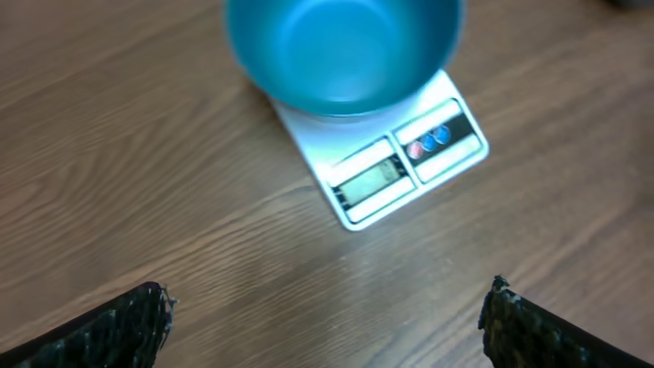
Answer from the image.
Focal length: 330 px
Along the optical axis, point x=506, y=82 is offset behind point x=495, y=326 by 9.3 inches.
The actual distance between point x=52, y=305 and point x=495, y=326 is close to 14.8 inches.
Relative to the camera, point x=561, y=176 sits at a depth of 12.3 inches.
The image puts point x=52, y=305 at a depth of 11.9 inches.
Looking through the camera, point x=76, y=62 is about 13.3 inches away.
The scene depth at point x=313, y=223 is 12.2 inches.
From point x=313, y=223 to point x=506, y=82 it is 9.3 inches.
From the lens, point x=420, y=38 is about 10.8 inches away.
